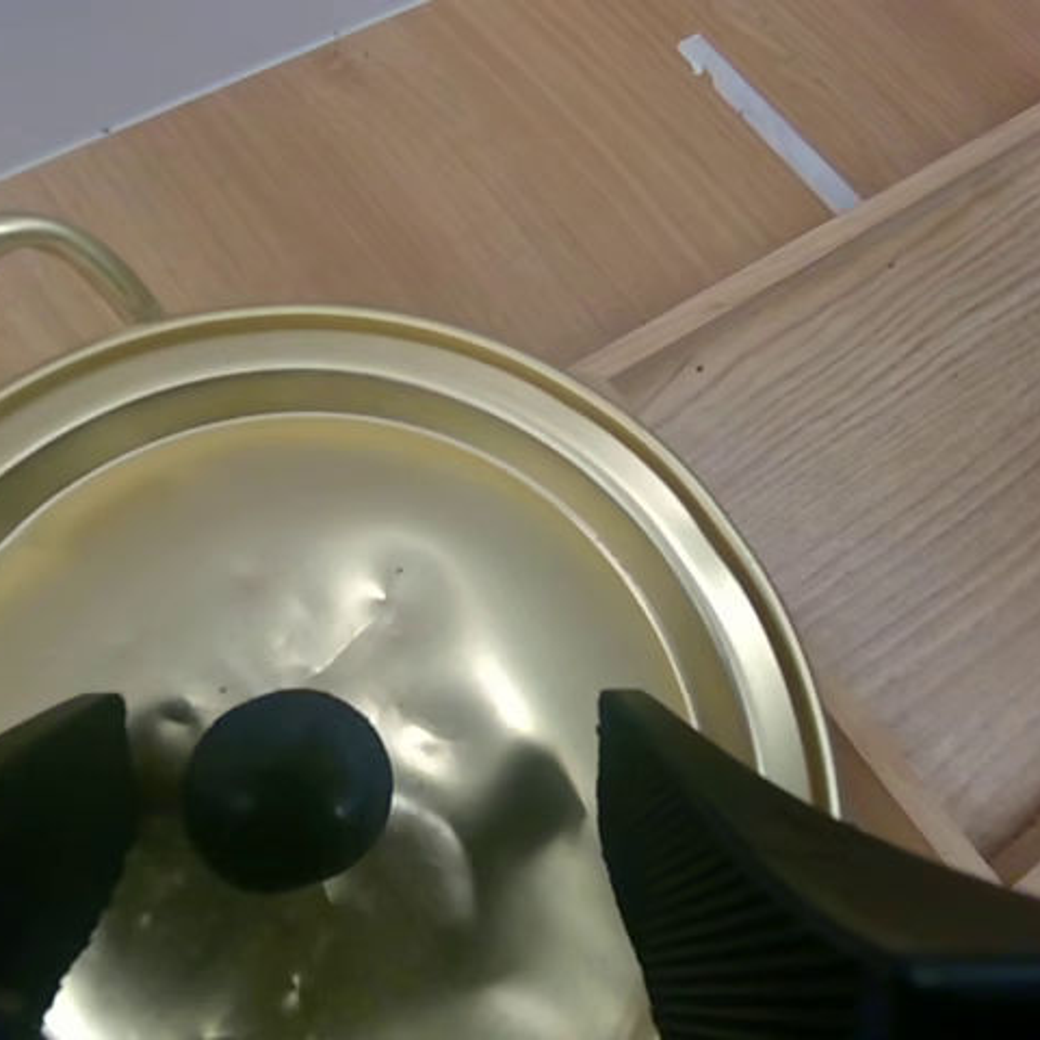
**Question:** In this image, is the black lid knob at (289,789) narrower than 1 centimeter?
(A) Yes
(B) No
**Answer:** (B) No

